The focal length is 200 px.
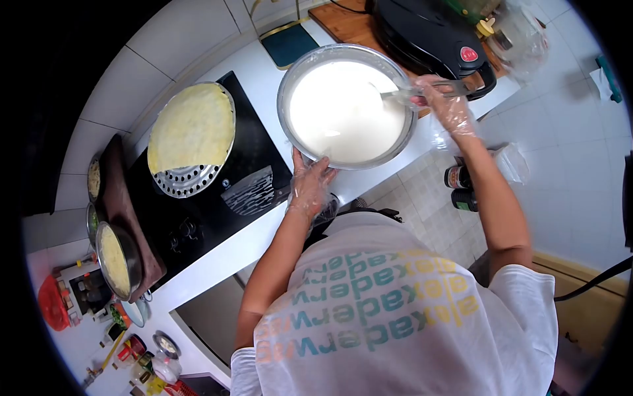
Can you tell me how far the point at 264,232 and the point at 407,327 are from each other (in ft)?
1.34

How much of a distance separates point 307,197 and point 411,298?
0.23 metres

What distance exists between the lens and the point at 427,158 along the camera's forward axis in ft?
4.28

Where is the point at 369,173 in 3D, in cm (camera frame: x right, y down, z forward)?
(9.5, -7.0, 49.6)

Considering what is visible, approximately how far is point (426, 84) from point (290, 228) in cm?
31.7

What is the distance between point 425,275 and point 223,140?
0.43 m

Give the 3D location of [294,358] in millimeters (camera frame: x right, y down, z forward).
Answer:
(-35, 144, 144)

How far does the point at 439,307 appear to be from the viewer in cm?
14.8

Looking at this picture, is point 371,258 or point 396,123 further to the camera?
point 396,123

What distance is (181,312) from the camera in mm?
553

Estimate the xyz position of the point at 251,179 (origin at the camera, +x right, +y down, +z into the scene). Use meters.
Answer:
(-0.199, -0.056, 0.477)

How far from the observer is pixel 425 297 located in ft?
0.52

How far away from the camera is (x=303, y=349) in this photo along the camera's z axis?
15.0 centimetres

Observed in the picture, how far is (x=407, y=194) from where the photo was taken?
1.28 metres

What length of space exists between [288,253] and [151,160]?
46.8 centimetres

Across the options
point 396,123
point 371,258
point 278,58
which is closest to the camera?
point 371,258

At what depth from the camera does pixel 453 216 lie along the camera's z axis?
4.615 ft

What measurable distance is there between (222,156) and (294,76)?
0.23 meters

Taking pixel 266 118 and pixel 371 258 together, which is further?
pixel 266 118

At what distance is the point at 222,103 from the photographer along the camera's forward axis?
1.215 feet

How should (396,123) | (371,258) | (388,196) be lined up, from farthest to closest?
1. (388,196)
2. (396,123)
3. (371,258)

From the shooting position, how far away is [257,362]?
148mm
